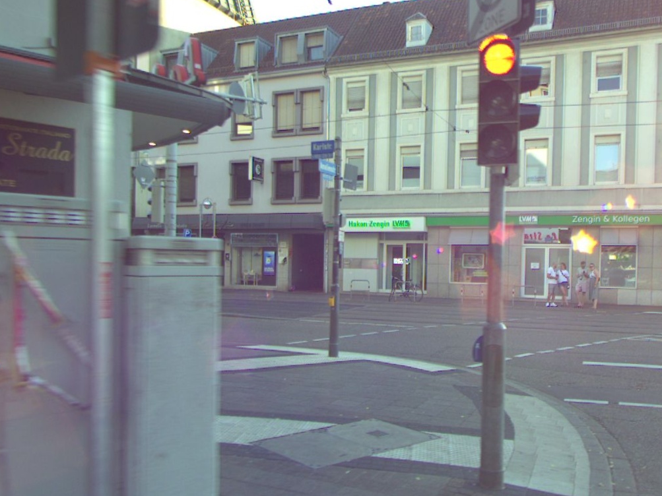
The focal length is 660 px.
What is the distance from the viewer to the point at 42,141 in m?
5.87

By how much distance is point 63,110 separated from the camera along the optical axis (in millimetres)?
6026

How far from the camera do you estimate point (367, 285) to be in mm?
32339

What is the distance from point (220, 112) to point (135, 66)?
307 centimetres

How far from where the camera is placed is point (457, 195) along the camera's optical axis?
30689 mm

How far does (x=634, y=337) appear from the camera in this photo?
1356 cm

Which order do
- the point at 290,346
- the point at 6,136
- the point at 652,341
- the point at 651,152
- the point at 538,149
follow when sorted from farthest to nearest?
the point at 538,149
the point at 651,152
the point at 652,341
the point at 290,346
the point at 6,136

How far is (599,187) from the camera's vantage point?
92.6ft

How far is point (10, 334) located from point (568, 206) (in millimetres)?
29019

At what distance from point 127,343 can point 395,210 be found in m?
26.2

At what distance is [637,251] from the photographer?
27584mm

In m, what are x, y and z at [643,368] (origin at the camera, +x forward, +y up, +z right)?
(9.88, -1.75, 4.69)

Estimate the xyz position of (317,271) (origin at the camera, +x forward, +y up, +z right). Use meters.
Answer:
(37.39, -1.31, -0.82)

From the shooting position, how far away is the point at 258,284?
34.8 metres

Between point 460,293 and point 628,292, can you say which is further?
point 460,293

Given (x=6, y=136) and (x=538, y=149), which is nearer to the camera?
(x=6, y=136)

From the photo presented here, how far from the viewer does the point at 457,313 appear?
18878 mm

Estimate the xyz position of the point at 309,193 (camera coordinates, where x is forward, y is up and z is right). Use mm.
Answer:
(39517, 3114, -1317)

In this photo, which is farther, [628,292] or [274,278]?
[274,278]

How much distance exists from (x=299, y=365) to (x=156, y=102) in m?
5.67

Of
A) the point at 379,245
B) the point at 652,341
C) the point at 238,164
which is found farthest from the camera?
the point at 238,164

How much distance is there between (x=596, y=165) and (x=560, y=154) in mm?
1575

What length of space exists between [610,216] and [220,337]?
65.3ft
